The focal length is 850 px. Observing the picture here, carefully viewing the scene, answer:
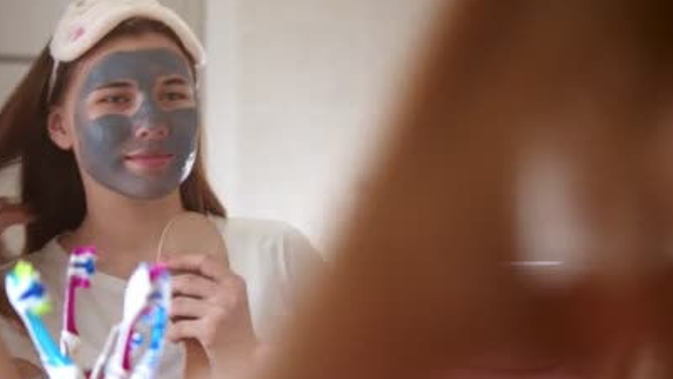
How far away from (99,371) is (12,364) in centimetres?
9

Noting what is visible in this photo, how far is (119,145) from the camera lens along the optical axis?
26.5 inches

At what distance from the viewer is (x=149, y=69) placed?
0.68m

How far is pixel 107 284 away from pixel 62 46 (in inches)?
7.6

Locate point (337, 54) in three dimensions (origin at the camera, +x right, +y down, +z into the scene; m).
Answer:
(0.00, -0.11, 0.72)

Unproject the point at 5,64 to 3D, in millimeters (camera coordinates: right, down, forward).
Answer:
(-263, -99, 679)

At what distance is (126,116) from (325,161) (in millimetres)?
163

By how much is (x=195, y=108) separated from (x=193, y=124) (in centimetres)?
1

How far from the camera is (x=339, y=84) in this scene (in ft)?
2.34

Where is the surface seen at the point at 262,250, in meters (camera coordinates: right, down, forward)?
(-0.06, 0.05, 0.70)

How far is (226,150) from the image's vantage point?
69 cm

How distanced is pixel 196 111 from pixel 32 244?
0.55ft

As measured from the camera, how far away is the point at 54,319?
0.67 metres

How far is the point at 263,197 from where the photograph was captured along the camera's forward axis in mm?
700

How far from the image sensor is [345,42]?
72 cm

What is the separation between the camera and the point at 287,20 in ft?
2.33

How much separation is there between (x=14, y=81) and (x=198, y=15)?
0.51 ft

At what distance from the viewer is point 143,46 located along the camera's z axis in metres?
0.69
